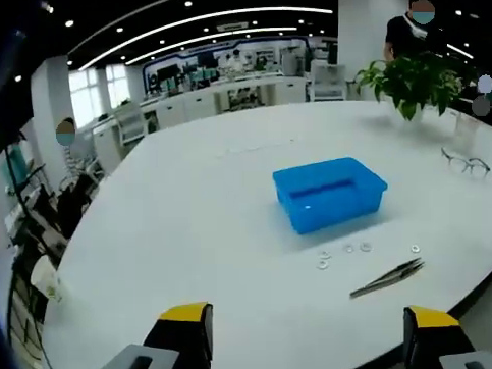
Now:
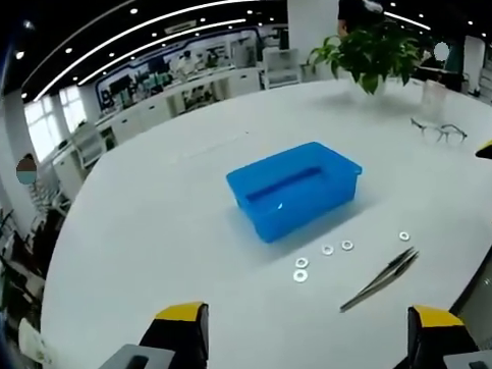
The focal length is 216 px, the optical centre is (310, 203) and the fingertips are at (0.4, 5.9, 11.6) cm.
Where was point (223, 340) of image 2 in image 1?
[244, 308]
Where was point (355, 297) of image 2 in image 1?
[364, 287]
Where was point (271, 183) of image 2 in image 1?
[310, 187]
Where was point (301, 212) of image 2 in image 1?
[331, 214]
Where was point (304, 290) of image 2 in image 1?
[323, 276]
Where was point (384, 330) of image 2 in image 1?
[384, 318]
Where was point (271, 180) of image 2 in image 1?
[310, 184]
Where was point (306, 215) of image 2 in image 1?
[335, 218]
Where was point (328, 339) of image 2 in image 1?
[336, 319]
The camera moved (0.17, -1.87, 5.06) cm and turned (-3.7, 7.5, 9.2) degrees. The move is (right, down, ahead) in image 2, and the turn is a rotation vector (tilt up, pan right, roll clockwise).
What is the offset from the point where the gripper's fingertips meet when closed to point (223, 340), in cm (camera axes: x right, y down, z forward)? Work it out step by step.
In image 1: (244, 308)
Lens distortion: too large to triangulate
Depth by eye ≈ 17.4 cm
Right of the camera ≈ -8.9 cm
Down from the camera ≈ 14.0 cm
Offset = (right, down, depth) - fingertips = (-8.9, 14.0, 17.4) - (0.4, 5.9, 11.6) = (-9.3, 8.1, 5.8) cm
If I closed now, would that point be between the fingertips? no
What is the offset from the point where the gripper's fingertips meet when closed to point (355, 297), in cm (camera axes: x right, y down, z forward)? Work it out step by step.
In image 1: (364, 287)
Lens distortion: small
With the camera's turn undone = (364, 287) rotated by (3.7, -7.5, -9.2) degrees = (345, 262)
Parallax in y = 262 - 297 = -35 px
Pixels from centre = 262 - 203 = 59 px
Depth = (focal length * move down - pixels from centre * move ahead) / parallax = (216 * (-1.87) - 59 * 5.06) / (-35) = (-403.92 - 298.54) / (-35) = -702.46 / (-35) = 20.1 cm
Right of the camera ≈ 4.6 cm
Down from the camera ≈ 9.5 cm
Offset = (right, down, depth) - fingertips = (4.6, 9.5, 20.1) - (0.4, 5.9, 11.6) = (4.2, 3.6, 8.5) cm
If I closed now, would that point be between the fingertips? no
